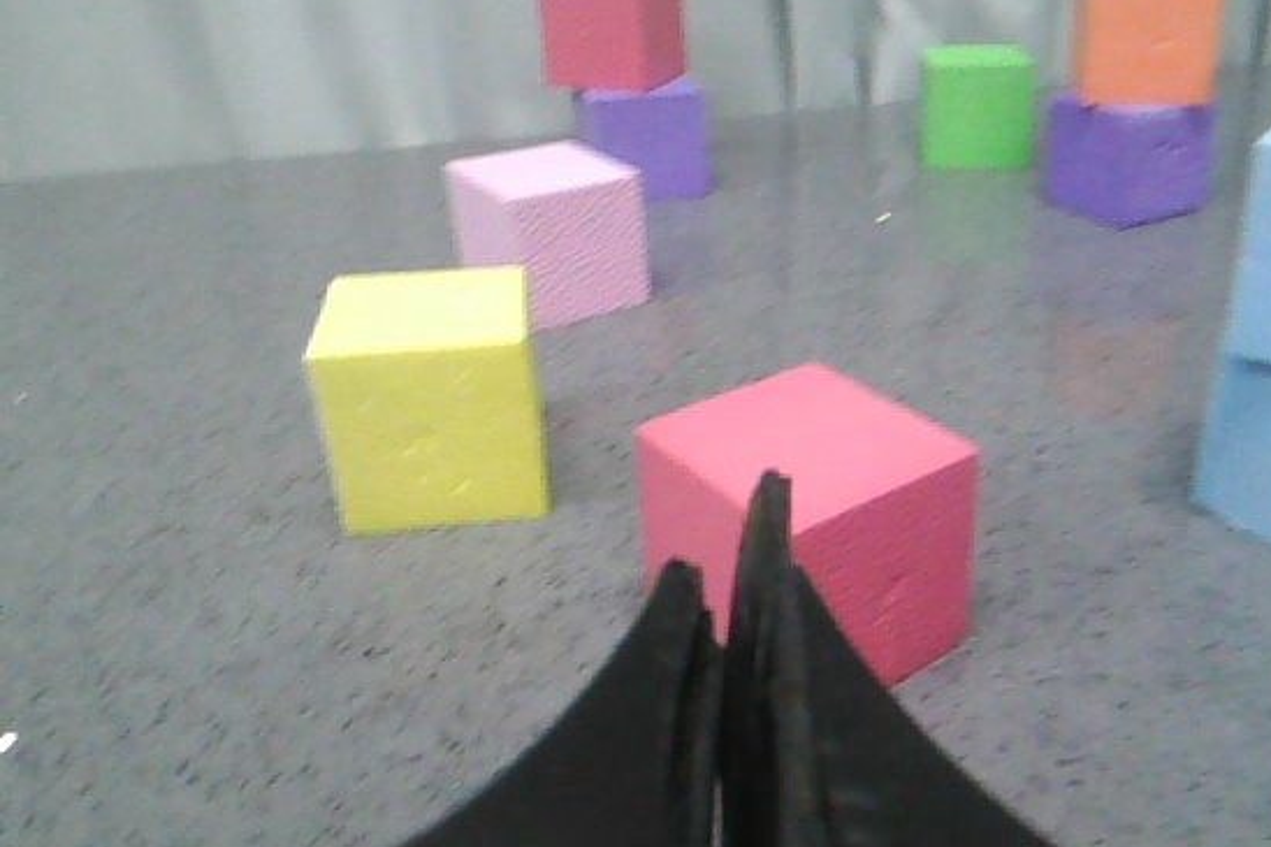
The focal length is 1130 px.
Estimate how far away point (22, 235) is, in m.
0.592
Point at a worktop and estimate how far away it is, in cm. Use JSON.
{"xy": [189, 650], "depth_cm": 29.8}
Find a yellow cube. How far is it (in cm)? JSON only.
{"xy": [434, 395], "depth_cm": 32.6}
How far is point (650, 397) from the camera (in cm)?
42.0
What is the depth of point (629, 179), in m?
0.472
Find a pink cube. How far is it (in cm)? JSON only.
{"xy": [553, 230], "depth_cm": 46.1}
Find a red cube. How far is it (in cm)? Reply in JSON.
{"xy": [812, 511], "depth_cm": 24.6}
